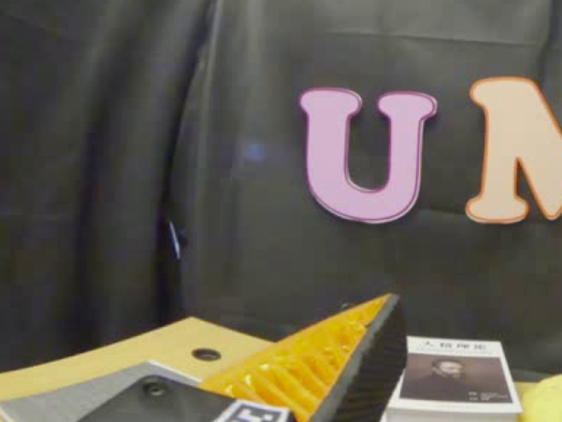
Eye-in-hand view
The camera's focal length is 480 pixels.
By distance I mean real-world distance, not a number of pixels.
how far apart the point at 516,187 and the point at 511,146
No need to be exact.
approximately 0.10 meters
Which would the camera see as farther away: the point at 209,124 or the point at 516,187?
the point at 209,124
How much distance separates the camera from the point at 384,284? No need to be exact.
approximately 1.04 meters
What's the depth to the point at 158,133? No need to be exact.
approximately 1.21 meters
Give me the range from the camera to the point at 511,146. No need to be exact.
approximately 0.85 meters
